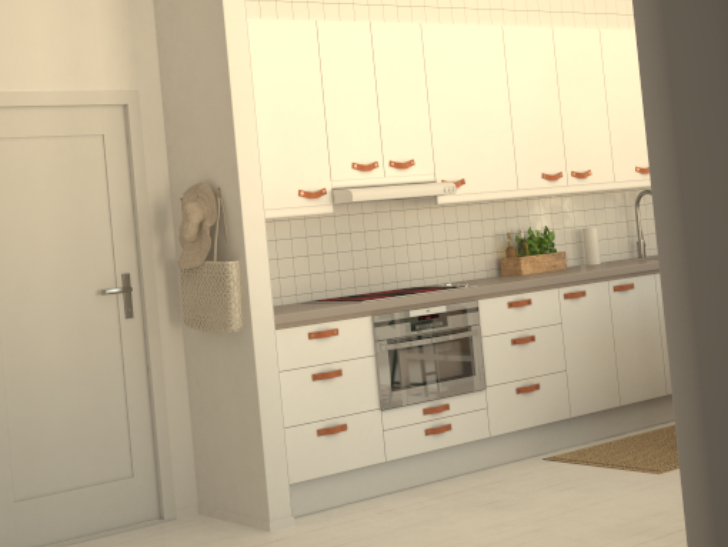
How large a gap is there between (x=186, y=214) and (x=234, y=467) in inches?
46.0

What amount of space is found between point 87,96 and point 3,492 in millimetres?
1808

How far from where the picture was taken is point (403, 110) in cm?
652

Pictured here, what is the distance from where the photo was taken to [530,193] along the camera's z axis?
7.09 m

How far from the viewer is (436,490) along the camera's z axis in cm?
617

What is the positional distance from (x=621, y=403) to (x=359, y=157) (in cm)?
211

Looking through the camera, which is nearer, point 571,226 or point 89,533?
point 89,533

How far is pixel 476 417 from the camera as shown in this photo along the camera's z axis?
21.2ft

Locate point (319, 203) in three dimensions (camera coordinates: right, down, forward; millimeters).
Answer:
(-221, -342, 6171)

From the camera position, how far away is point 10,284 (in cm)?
556

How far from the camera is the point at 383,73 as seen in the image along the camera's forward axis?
645cm

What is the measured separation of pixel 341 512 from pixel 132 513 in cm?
97

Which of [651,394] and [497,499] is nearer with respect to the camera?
[497,499]

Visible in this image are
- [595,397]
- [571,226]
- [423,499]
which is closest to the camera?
[423,499]

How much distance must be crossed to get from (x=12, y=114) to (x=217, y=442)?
69.5 inches

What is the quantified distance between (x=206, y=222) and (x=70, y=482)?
132 cm

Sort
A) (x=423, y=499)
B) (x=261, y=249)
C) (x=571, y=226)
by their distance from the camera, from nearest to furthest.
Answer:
(x=261, y=249), (x=423, y=499), (x=571, y=226)

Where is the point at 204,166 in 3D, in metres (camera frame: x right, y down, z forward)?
(-0.73, -0.49, 5.77)

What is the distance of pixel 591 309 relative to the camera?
703cm

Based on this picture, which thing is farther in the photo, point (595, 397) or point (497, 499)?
point (595, 397)

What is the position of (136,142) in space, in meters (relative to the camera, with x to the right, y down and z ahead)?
(-1.08, -0.62, 5.92)

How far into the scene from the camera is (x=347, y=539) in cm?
537

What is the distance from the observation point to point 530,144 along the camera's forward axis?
709 cm
